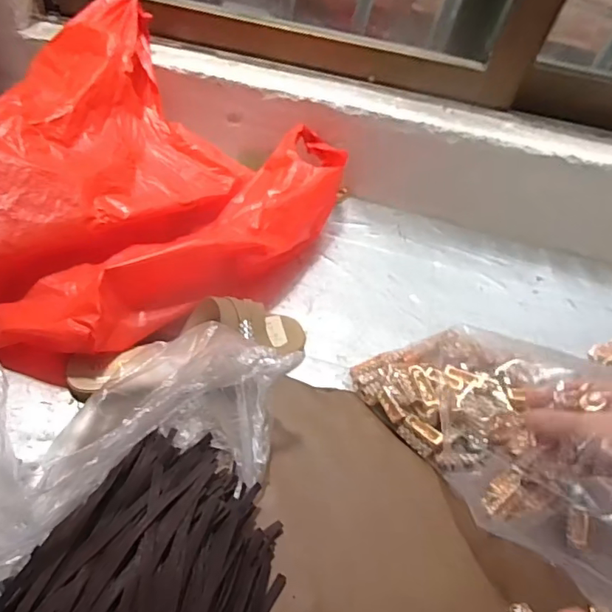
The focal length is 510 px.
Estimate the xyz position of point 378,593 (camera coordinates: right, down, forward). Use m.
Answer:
(0.057, 0.230, 0.396)

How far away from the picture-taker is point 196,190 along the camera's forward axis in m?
0.627

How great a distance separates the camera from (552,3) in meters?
0.670

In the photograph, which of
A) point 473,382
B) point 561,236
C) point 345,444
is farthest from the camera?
point 561,236

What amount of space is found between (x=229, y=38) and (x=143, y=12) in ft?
0.372

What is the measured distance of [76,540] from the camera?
32.7 centimetres

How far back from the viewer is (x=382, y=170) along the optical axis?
76.5 cm

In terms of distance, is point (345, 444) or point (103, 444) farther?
point (345, 444)

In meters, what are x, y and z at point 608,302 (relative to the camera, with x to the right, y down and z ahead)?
(0.354, 0.007, 0.718)

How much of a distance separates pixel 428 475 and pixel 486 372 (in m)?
0.127

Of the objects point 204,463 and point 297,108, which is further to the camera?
point 297,108

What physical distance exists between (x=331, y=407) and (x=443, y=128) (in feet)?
1.266

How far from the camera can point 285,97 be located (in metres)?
0.715

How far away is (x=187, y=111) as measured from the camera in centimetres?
74.1

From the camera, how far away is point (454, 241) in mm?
744

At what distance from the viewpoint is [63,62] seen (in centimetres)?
62.3

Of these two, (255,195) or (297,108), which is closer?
(255,195)

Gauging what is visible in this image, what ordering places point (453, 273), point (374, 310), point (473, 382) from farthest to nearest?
point (453, 273) → point (374, 310) → point (473, 382)

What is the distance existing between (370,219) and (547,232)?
0.812ft

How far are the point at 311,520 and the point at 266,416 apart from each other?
9.7 cm

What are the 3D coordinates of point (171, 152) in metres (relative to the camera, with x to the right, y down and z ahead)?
(-0.165, -0.178, 0.634)

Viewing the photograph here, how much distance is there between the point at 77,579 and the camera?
302 millimetres

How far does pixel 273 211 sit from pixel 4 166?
0.889ft
